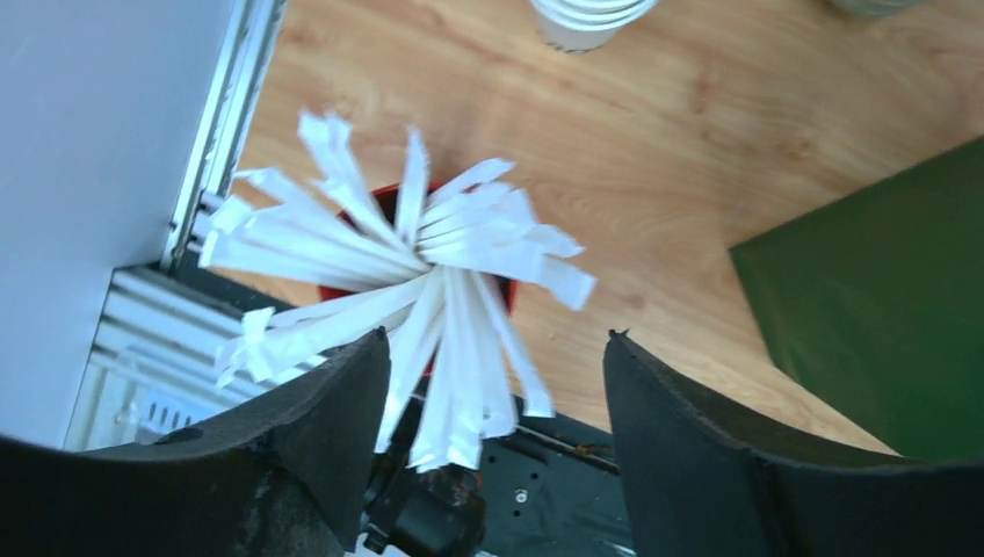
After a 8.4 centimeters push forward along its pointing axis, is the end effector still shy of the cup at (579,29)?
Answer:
yes
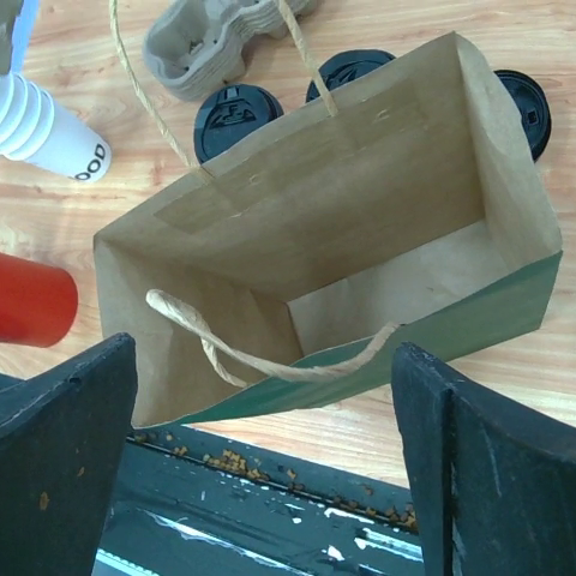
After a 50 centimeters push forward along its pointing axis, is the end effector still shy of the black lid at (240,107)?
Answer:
no
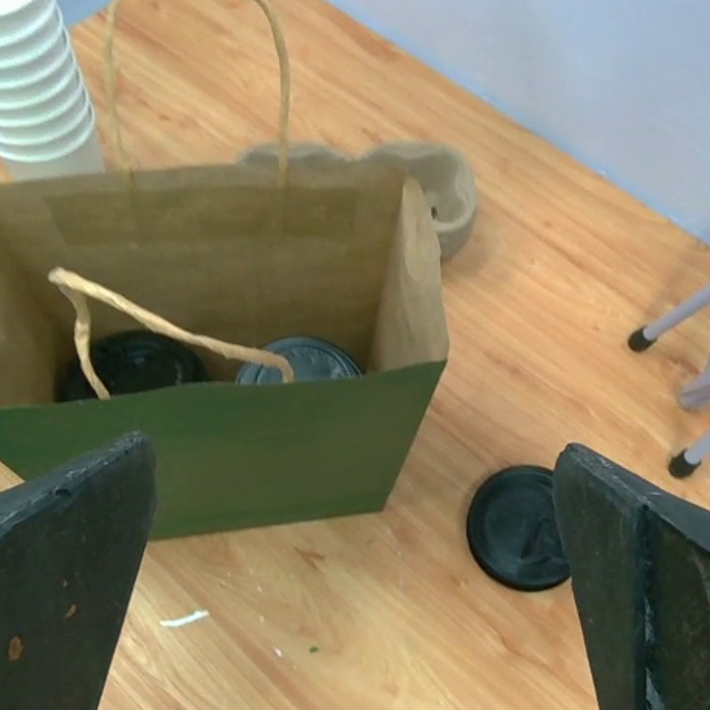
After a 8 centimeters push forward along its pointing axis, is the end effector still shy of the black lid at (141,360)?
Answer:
yes
